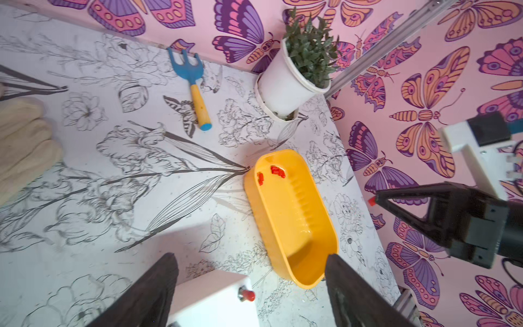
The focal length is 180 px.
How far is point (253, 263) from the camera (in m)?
0.35
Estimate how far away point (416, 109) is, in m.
0.58
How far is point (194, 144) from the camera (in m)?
0.37
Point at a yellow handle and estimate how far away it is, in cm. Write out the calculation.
Pixel: (204, 120)
Edge pixels: (194, 84), (206, 130)
Span in the image = sqrt((206 - 194)^2 + (130 - 84)^2) = 48 px
True span ≈ 10.5 cm
Distance = focal length * true span / span in the image = 180 * 10.5 / 48 = 39.4 cm
